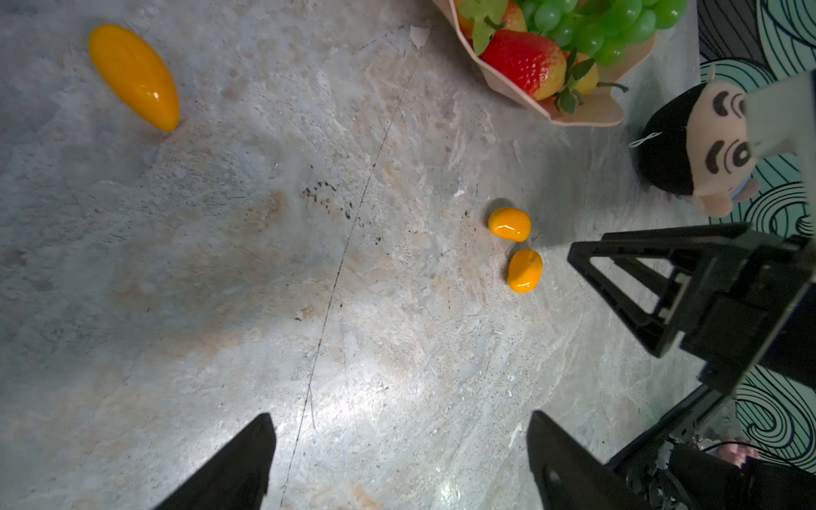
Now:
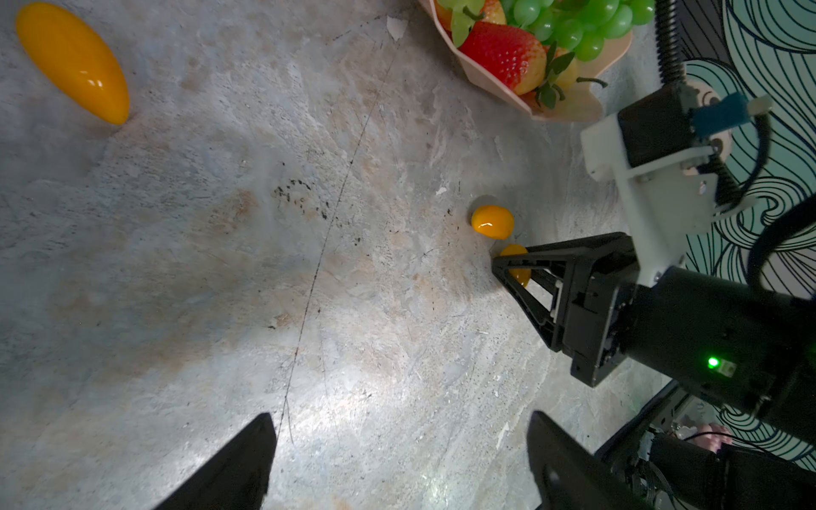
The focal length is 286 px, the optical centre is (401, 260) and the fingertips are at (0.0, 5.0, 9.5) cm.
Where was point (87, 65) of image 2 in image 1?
[146, 78]
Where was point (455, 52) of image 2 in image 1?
[475, 59]
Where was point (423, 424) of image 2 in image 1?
[437, 419]
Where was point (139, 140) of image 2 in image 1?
[185, 145]
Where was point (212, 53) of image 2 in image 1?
[250, 65]
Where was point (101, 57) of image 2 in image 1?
[157, 71]
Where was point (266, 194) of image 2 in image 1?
[295, 195]
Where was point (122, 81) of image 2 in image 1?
[174, 92]
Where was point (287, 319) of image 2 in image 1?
[311, 312]
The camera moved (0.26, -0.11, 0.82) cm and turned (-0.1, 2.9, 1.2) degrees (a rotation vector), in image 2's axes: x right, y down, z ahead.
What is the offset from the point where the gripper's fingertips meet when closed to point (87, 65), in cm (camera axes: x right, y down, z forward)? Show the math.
Same point in image 1: (146, 78)
Lens distortion: small
Corrected for the turn = (146, 78) rotated by (0.1, -2.9, -1.2) degrees = (114, 74)
Shift in x = 114 − 87 = 27 px
Pixels from centre = 114 − 401 = -287 px
Depth = (focal length × move right − pixels from centre × move ahead) ÷ shift = (286 × 0.26 − (-287) × 0.82) ÷ 27 = (74.36 − (-235.34)) ÷ 27 = 309.7 ÷ 27 = 11.5 cm
Right of the camera ≈ -12.7 cm
Down from the camera ≈ -7.4 cm
From the fingertips = (right, down, depth) − fingertips = (-12.7, -7.4, 11.5) − (0.0, 5.0, 9.5) = (-12.7, -12.4, 2.0) cm
Between the fingers? no
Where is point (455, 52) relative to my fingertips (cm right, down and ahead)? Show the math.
Same point in image 1: (475, 59)
Lens distortion: small
Corrected for the turn = (475, 59) rotated by (0.1, -2.9, -1.2) degrees = (456, 59)
Shift in y = 59 − 52 = 7 px, too small to triangulate
Depth by eye ≈ 16.2 cm
Right of the camera ≈ 3.0 cm
Down from the camera ≈ -11.1 cm
From the fingertips = (right, down, depth) − fingertips = (3.0, -11.1, 16.2) − (0.0, 5.0, 9.5) = (3.0, -16.1, 6.7) cm
Between the fingers? no
